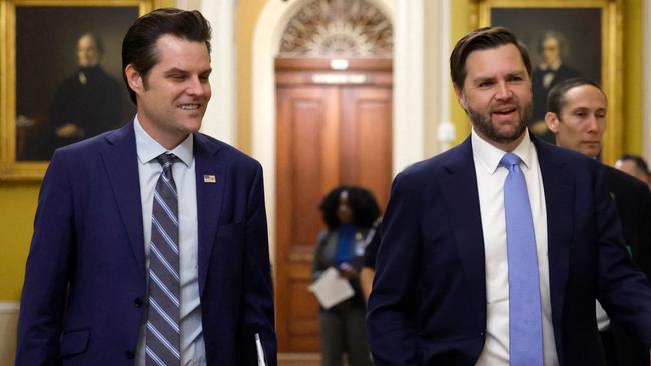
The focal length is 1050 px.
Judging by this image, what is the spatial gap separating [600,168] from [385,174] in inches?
369

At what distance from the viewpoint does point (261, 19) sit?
38.7 ft

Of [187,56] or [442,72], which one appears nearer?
[187,56]

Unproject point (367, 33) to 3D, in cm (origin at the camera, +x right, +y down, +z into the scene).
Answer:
(48, -171, 1199)

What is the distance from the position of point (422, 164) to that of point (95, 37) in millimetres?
5578

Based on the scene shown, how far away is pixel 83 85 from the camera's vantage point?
8.00 metres

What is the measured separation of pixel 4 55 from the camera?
26.0ft

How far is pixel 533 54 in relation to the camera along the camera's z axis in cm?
790

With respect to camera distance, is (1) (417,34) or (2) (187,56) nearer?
(2) (187,56)

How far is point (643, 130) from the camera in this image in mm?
7875

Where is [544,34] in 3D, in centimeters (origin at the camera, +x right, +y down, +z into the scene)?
(166, -113, 794)

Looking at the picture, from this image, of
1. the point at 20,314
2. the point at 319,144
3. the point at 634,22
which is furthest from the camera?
the point at 319,144

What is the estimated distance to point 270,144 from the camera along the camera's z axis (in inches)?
476

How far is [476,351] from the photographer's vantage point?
267cm

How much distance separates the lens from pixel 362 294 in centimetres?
771

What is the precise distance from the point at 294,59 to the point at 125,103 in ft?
14.2

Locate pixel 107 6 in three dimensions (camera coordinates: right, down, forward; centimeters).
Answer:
(-166, -135, 801)

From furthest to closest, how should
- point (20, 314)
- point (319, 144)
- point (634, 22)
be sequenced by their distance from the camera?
point (319, 144) → point (634, 22) → point (20, 314)

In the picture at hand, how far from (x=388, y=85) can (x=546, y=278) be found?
959cm

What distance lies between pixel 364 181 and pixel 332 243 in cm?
428

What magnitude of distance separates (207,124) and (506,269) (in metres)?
5.74

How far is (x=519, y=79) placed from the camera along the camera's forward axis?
280 cm

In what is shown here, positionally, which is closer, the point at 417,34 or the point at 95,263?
the point at 95,263
